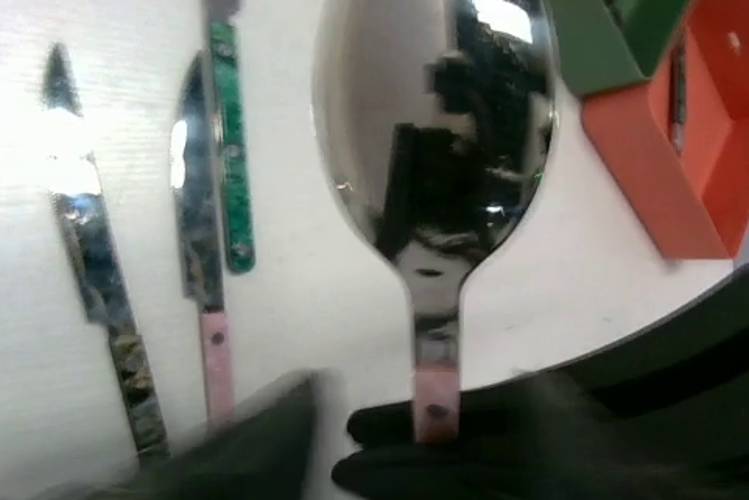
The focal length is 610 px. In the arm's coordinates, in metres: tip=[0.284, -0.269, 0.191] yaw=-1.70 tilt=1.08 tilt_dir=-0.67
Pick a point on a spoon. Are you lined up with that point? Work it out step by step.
Spoon: pixel (433, 22)
Going straight down, the gripper lands at: (413, 382)
Offset right in the image: about -0.007 m (measured parallel to the ground, though from here the point appears right of the landing spot)
Offset up in the image: about 0.082 m
Image right, in the arm's axes = (cos(yaw), sin(yaw)) = (cos(-1.70), sin(-1.70)) = (-0.129, -0.992)
Image up, in the arm's axes = (-sin(yaw), cos(yaw)) = (0.992, -0.129)
Move = offset right * image right + offset up * image up = -0.007 * (-0.129, -0.992) + 0.082 * (0.992, -0.129) = (0.082, -0.004) m
Goal = tip + move = (0.284, -0.269) + (0.082, -0.004) = (0.366, -0.273) m
Distance to move = sqrt(0.082^2 + (-0.004)^2) = 0.082 m
Lined up (within 0.02 m)? 0.082 >= 0.02, so no
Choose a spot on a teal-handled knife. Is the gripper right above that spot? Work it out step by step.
Teal-handled knife: pixel (232, 184)
Going straight down, the gripper lands at: (413, 382)
Offset right in the image: about 0.025 m (measured parallel to the ground, though from here the point appears left of the landing spot)
Offset up in the image: about 0.075 m
Image right, in the arm's axes = (cos(yaw), sin(yaw)) = (cos(-1.70), sin(-1.70)) = (-0.129, -0.992)
Image up, in the arm's axes = (-sin(yaw), cos(yaw)) = (0.992, -0.129)
Move = offset right * image right + offset up * image up = 0.025 * (-0.129, -0.992) + 0.075 * (0.992, -0.129) = (0.071, -0.034) m
Goal = tip + move = (0.284, -0.269) + (0.071, -0.034) = (0.355, -0.303) m
Distance to move = sqrt(0.071^2 + (-0.034)^2) = 0.079 m
Lined up (within 0.02 m)? 0.079 >= 0.02, so no
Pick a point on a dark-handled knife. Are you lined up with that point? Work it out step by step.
Dark-handled knife: pixel (73, 176)
Going straight down, the gripper lands at: (413, 382)
Offset right in the image: about -0.041 m
Offset up in the image: about 0.071 m
Image right, in the arm's axes = (cos(yaw), sin(yaw)) = (cos(-1.70), sin(-1.70)) = (-0.129, -0.992)
Image up, in the arm's axes = (-sin(yaw), cos(yaw)) = (0.992, -0.129)
Move = offset right * image right + offset up * image up = -0.041 * (-0.129, -0.992) + 0.071 * (0.992, -0.129) = (0.076, 0.032) m
Goal = tip + move = (0.284, -0.269) + (0.076, 0.032) = (0.360, -0.237) m
Distance to move = sqrt(0.076^2 + 0.032^2) = 0.082 m
Lined up (within 0.02 m)? 0.082 >= 0.02, so no
